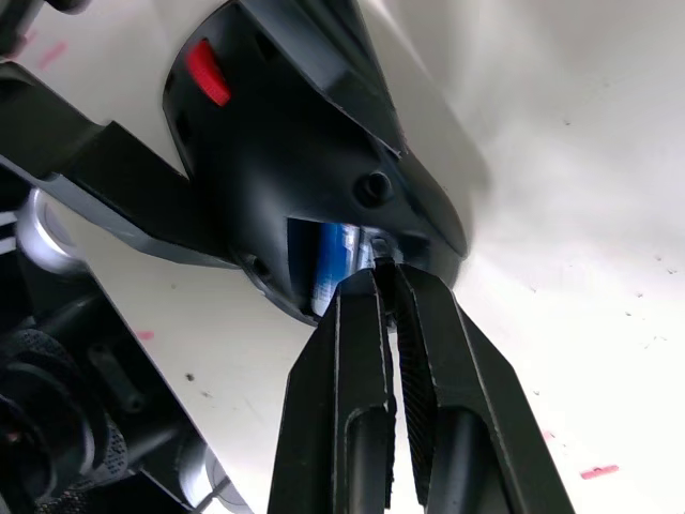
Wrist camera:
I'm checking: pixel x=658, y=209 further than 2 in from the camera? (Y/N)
Y
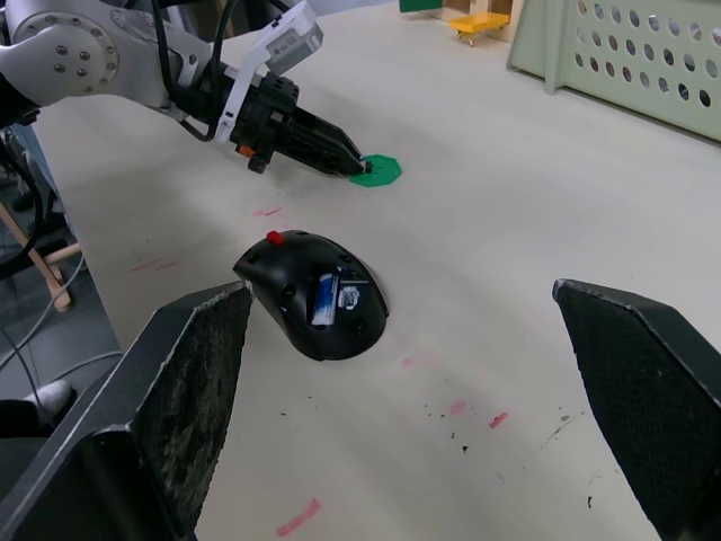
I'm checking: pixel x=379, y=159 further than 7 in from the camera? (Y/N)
Y
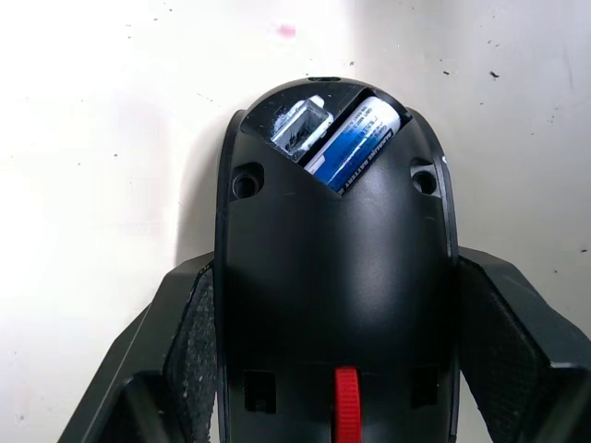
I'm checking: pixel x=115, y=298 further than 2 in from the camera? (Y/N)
Y
